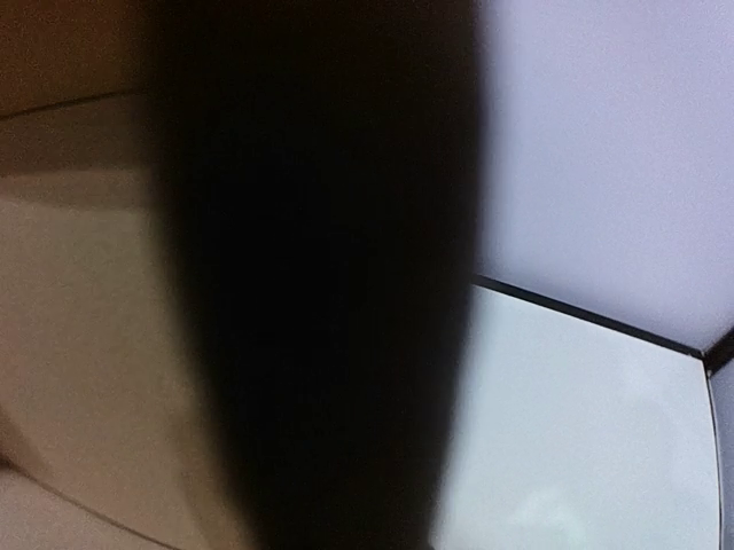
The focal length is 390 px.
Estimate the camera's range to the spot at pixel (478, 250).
About 49.5 centimeters.

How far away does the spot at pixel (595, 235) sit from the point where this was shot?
About 41.2 centimeters.

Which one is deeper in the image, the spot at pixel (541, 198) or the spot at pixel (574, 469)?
The spot at pixel (541, 198).

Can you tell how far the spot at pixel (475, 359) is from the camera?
About 41.7 centimeters.

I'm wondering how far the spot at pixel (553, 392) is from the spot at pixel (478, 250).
About 20.4 centimeters.

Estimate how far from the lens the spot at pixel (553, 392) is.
About 38.9 centimeters.

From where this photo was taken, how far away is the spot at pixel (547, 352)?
About 42.7 centimeters.

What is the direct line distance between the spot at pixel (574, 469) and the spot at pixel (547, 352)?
About 14.6 centimeters.

